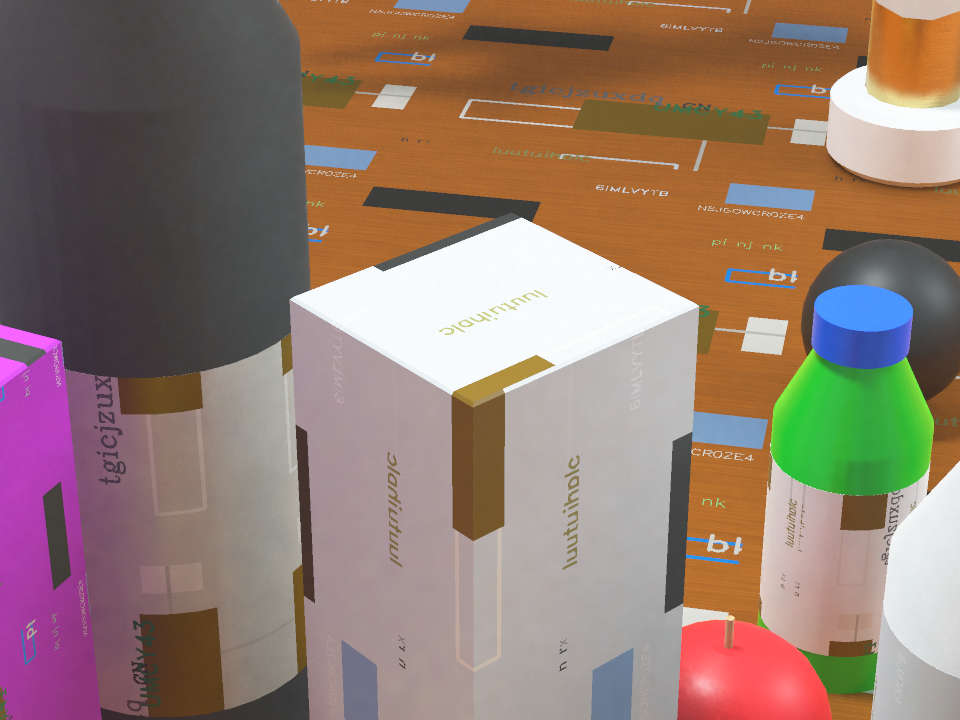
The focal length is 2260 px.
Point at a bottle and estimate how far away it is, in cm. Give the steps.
Location: (843, 483)
Endpoints: (830, 692), (865, 286)
Apparent span = √((865 − 830)² + (692 − 286)²) = 408 px
True span ≈ 13.5 cm
Depth = focal length × true span ÷ apparent span = 2260 × 13.5 ÷ 408 = 74.8 cm
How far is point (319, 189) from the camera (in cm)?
107.0
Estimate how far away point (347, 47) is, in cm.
122.5
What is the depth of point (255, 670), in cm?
66.6
